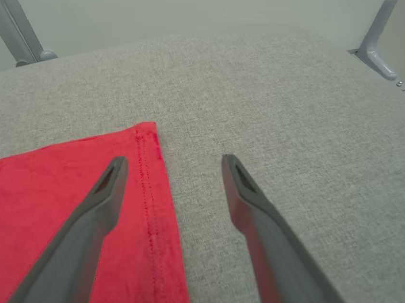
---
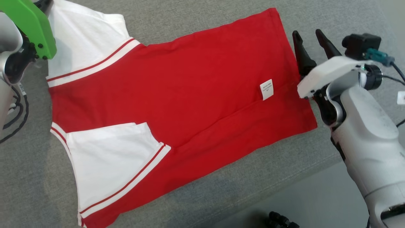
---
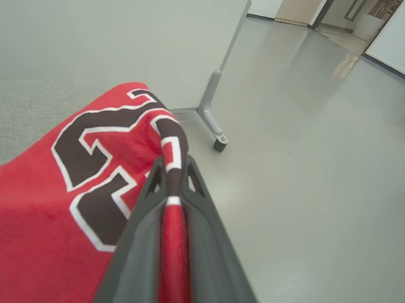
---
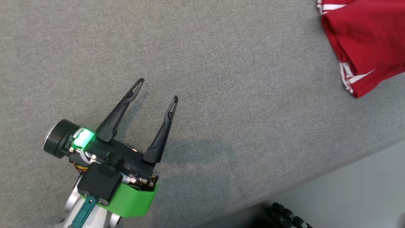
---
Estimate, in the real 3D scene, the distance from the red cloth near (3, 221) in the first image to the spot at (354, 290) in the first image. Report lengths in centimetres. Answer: 20.7 centimeters
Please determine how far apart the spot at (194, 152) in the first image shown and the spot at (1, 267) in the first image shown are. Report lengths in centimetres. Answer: 14.1 centimeters
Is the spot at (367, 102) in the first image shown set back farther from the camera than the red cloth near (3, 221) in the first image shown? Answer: Yes
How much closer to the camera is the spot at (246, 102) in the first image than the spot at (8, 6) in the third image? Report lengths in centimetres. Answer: 19.1 centimeters
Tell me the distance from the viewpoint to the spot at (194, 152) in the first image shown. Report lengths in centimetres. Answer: 18.1 centimeters
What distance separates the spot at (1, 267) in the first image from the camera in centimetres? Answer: 11.9 centimeters
